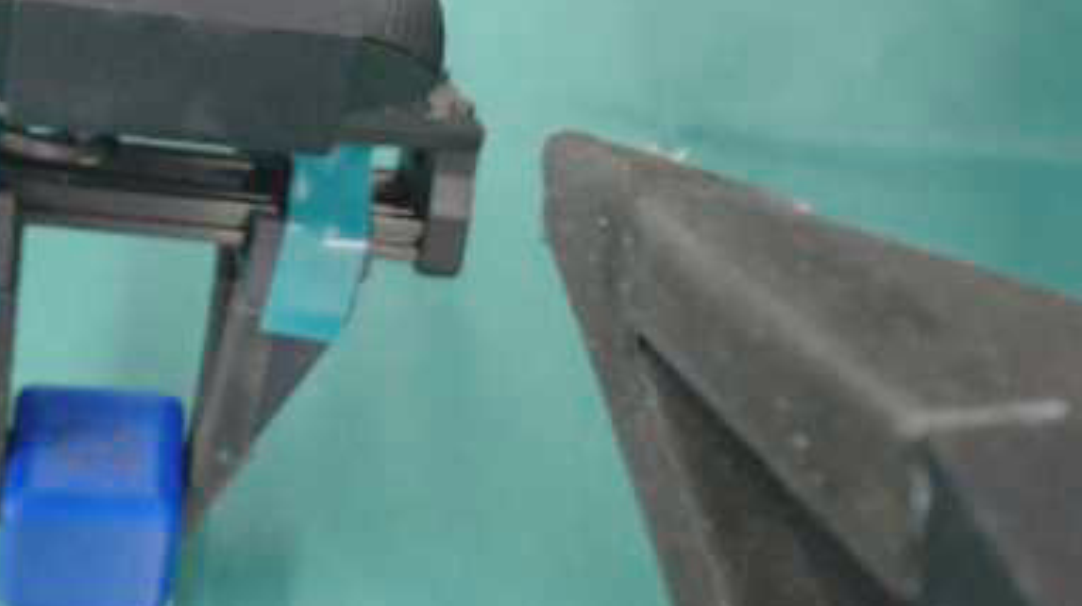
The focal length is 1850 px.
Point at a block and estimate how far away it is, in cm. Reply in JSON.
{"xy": [94, 502], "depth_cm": 41.3}
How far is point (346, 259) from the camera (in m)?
0.344
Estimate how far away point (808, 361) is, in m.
0.094
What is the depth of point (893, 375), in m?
0.087
